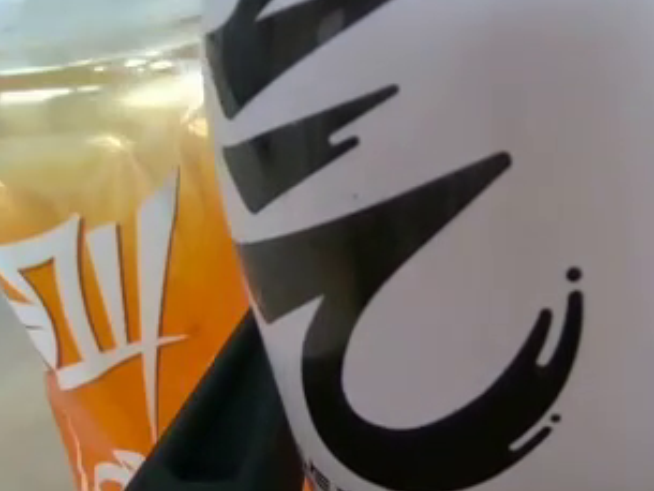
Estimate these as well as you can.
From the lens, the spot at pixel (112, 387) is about 13.9 centimeters away.
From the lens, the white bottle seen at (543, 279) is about 5.7 centimeters away.
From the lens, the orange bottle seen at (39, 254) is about 12.6 centimeters away.
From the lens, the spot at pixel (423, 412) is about 6.7 centimeters away.
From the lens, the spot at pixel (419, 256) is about 6.0 centimeters away.
